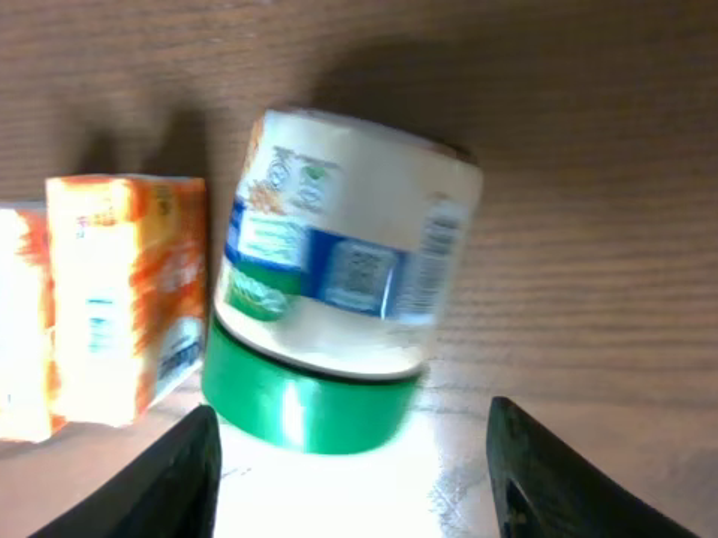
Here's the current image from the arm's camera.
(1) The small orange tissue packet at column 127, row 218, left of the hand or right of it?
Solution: Left, that's it.
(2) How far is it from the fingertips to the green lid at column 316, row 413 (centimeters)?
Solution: The fingertips are 2.7 centimeters from the green lid at column 316, row 413.
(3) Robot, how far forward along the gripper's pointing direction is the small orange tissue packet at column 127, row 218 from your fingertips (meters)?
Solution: About 0.058 meters, forward only.
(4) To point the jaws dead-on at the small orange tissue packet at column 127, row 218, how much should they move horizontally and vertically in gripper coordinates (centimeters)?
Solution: The in-plane displacement from the gripper axis to the small orange tissue packet at column 127, row 218 amounts to 6.1 centimeters to the left and 2.7 centimeters up.
